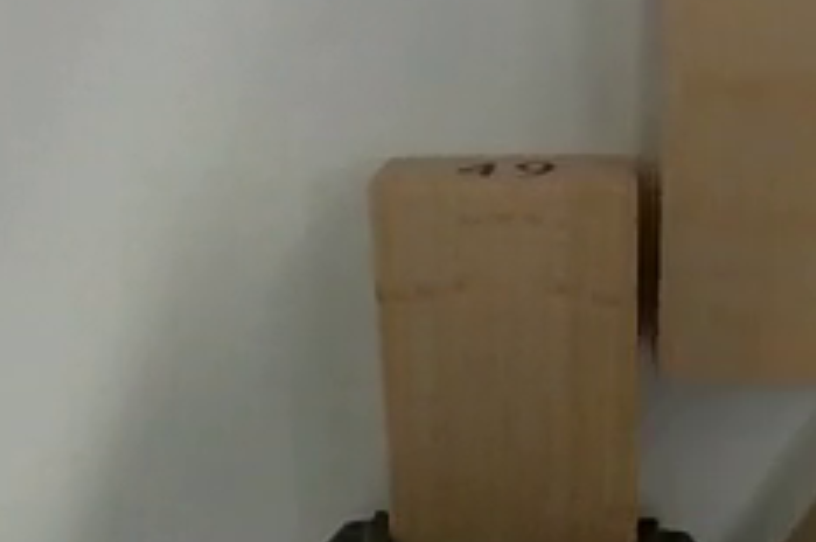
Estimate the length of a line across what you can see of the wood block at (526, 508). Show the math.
Physical size ≈ 2.4 cm
Edge pixels: (393, 508), (635, 508)
Size in the image = 635 - 393 = 242 px
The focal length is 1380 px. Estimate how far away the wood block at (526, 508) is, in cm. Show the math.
Distance = focal length * physical size / size in the image = 1380 * 2.4 / 242 = 13.7 cm
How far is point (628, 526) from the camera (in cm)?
13.9
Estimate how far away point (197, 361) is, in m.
0.142
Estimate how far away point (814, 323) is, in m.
0.130
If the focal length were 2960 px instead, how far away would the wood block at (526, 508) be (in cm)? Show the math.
Distance = focal length * physical size / size in the image = 2960 * 2.4 / 242 = 29.4 cm
